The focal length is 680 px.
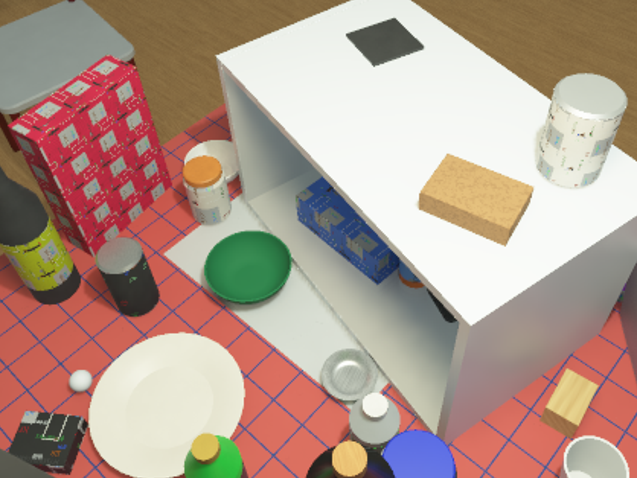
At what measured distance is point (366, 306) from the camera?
1028mm

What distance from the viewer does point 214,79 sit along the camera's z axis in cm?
271.1

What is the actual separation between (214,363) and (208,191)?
0.903 feet

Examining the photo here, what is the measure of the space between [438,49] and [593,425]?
0.551 metres

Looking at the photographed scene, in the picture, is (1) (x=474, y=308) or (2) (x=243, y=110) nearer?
(1) (x=474, y=308)

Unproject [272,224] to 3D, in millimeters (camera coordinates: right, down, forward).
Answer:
(-78, -25, 1135)

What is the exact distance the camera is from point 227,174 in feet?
4.023

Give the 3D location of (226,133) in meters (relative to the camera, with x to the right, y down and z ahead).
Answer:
(-0.177, -0.204, 1.300)

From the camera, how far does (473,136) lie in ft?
2.690

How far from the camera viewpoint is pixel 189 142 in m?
1.288

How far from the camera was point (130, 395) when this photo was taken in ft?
3.181

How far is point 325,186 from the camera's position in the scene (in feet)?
3.600

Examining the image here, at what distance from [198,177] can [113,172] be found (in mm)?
134

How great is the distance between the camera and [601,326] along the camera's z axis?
975 millimetres

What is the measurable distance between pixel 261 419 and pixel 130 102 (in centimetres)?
51.1
